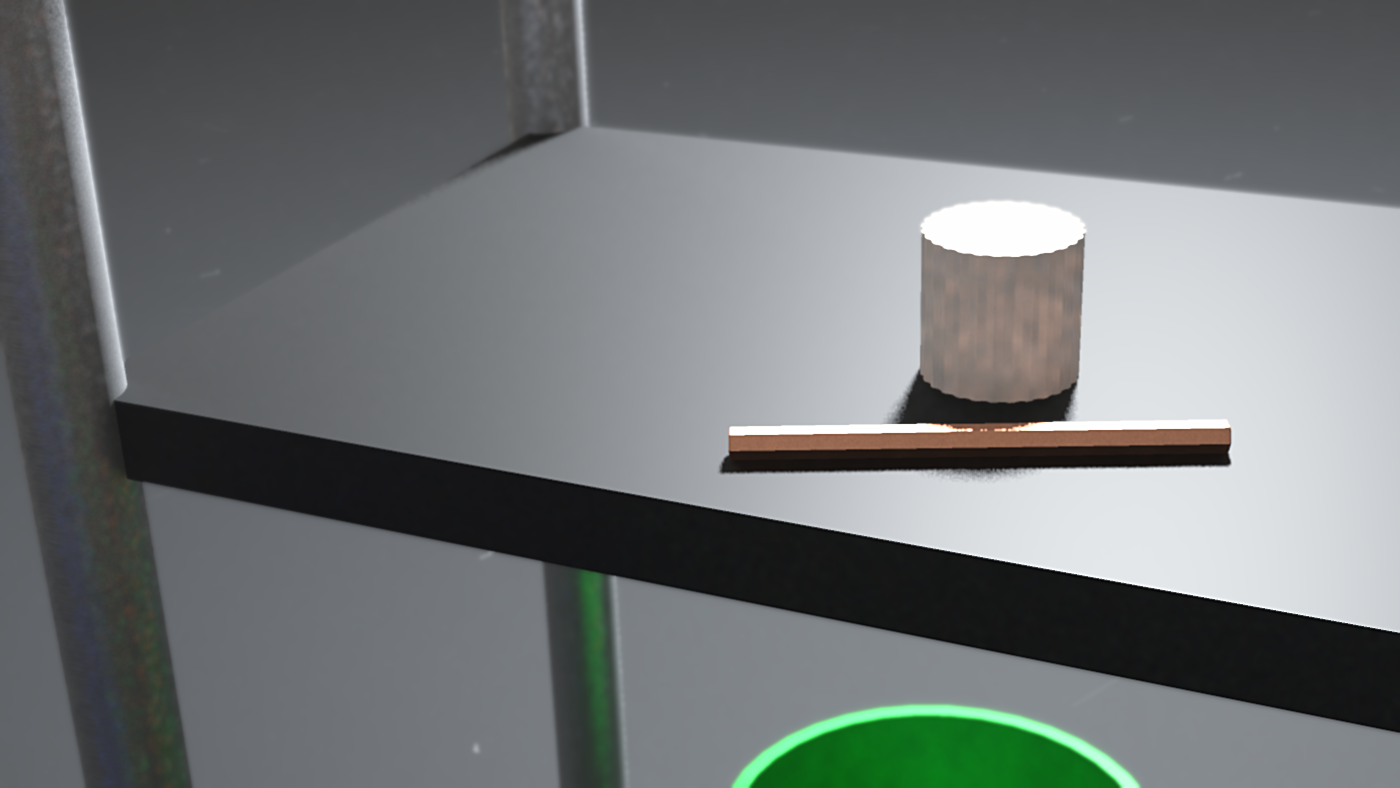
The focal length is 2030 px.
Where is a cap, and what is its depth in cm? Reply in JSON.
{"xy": [1001, 301], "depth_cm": 32.0}
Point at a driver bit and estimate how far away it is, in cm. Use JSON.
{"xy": [980, 440], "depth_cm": 30.7}
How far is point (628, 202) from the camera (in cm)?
42.5
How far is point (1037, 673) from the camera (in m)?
0.662
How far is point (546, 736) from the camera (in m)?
0.638
